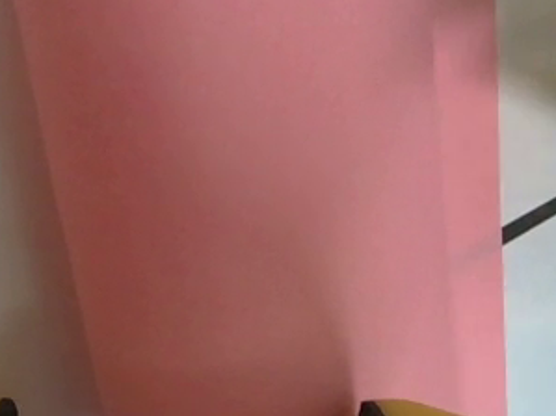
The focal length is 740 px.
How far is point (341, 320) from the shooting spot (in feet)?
0.38

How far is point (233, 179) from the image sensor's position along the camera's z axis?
0.10m

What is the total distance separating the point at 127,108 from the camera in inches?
3.47

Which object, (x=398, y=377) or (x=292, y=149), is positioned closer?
(x=292, y=149)

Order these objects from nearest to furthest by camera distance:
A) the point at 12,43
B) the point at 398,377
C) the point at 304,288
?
the point at 12,43, the point at 304,288, the point at 398,377

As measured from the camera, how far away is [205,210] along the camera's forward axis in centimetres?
9.5

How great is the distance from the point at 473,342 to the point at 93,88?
0.10 metres

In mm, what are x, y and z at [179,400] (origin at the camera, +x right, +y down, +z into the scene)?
(-14, 26, 100)

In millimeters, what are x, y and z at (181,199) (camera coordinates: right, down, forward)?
(-12, -1, 93)

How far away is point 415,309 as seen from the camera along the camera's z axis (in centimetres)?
13.4

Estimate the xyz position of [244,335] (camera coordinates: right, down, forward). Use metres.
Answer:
(-0.005, 0.017, 0.102)

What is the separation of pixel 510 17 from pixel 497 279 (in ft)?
0.17

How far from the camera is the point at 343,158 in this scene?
111 mm

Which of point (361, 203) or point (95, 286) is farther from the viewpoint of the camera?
point (361, 203)

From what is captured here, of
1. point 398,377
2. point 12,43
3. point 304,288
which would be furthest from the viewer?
point 398,377

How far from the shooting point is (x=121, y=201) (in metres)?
0.09

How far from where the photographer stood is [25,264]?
9.0 centimetres

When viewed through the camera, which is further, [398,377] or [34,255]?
[398,377]

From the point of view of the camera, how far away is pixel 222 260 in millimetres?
98

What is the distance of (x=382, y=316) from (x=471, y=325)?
0.126 ft

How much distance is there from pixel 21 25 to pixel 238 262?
42mm

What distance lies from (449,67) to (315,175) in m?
0.05
